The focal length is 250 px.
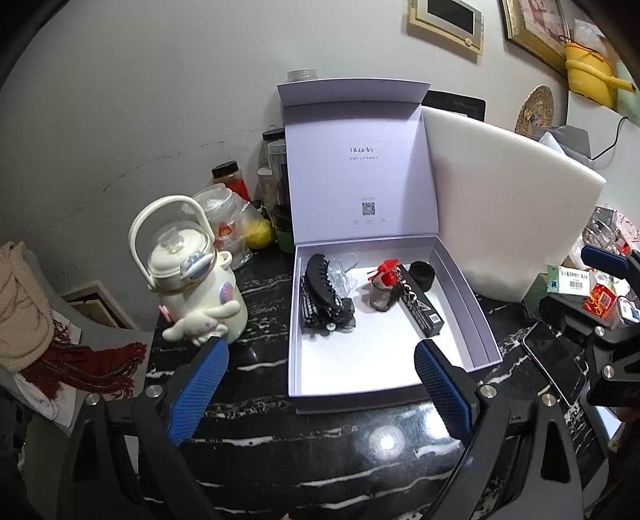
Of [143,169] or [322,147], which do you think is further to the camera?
[143,169]

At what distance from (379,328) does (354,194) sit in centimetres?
18.9

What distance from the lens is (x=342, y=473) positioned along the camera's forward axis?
181mm

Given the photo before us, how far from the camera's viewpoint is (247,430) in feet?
0.72

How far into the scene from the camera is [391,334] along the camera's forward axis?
0.29 meters

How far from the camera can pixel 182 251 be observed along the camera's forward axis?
0.708ft

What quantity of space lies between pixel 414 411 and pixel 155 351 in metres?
0.36

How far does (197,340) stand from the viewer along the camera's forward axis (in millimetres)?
243

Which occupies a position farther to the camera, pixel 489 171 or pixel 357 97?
pixel 357 97

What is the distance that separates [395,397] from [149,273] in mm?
279

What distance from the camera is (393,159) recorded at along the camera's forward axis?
1.072 feet

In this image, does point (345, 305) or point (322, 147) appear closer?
point (345, 305)

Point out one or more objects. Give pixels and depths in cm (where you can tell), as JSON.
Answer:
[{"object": "black marble counter", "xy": [256, 288], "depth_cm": 38.1}, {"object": "black ring-shaped band", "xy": [423, 274]}, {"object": "long black carton", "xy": [420, 306], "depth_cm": 29.1}]

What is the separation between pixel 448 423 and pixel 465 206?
30.7cm

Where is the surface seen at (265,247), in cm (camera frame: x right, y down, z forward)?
(-9.9, -4.4, 44.4)

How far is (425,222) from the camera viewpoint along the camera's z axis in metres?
0.34

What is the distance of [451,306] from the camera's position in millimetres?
310

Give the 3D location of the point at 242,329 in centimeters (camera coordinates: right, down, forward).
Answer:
(-9.9, 7.6, 30.3)
